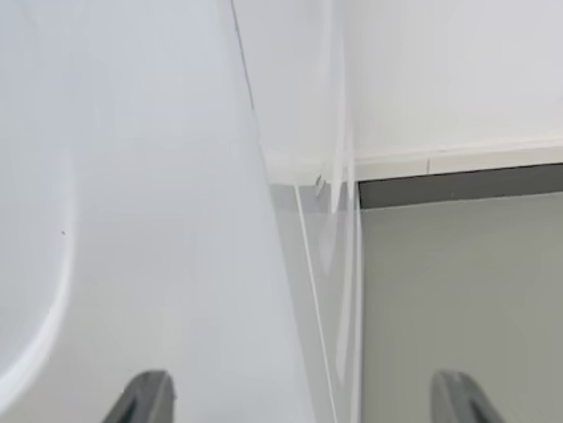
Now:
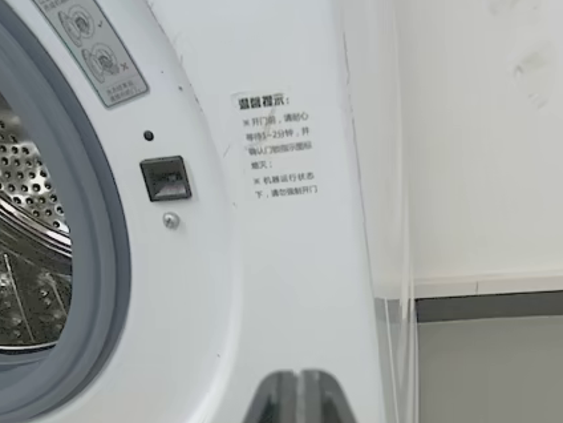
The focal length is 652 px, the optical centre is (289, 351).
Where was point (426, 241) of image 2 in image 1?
[369, 112]
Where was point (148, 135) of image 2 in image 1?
out of view
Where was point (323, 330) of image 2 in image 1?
[191, 180]
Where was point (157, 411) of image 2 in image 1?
[0, 313]
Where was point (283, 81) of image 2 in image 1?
out of view
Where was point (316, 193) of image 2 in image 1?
out of view
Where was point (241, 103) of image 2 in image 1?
out of view
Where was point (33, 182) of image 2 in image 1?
out of view
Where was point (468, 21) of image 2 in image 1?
out of view
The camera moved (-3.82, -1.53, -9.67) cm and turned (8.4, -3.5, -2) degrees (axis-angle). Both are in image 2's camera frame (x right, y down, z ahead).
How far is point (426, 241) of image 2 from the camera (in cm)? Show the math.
In image 1: (369, 112)
Lens distortion: small
Corrected for the turn = (369, 112) rotated by (-8.4, 3.5, 2) degrees = (412, 217)
Shift in y = 217 - 241 = -24 px
Pixels from centre = 217 - 351 = -134 px
Depth = (focal length * move down - pixels from centre * move ahead) / shift = (652 * (-1.53) - (-134) * (-9.67)) / (-24) = (-997.56 - 1295.78) / (-24) = -2293.34 / (-24) = 95.6 cm
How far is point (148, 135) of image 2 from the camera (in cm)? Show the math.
In image 1: out of view, so can't triangulate
Estimated depth: about 32.0 cm
